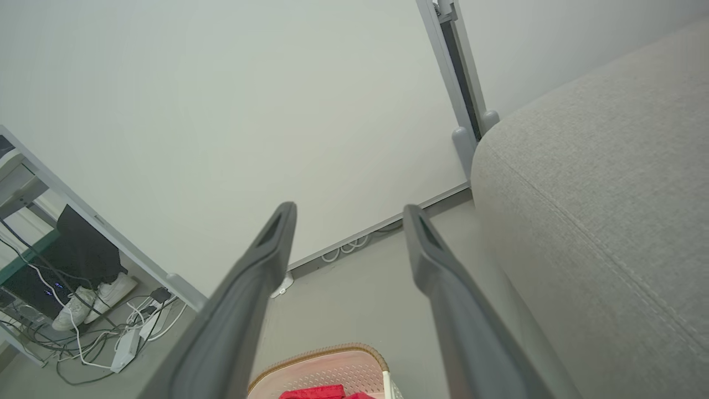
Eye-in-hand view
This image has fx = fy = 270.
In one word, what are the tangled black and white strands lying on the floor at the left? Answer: Cables
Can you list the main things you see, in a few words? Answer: Whiteboard, upholstered furniture, basket, cables, shoes, power strip
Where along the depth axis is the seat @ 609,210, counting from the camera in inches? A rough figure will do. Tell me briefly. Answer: Looking through the camera, the seat @ 609,210 is about 8 inches away.
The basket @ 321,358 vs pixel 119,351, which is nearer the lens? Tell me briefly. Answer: Measured from the camera, the closer of the basket @ 321,358 and pixel 119,351 is the basket @ 321,358.
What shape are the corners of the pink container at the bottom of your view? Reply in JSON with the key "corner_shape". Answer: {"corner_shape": "rounded"}
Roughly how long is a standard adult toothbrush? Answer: About 19 centimetres
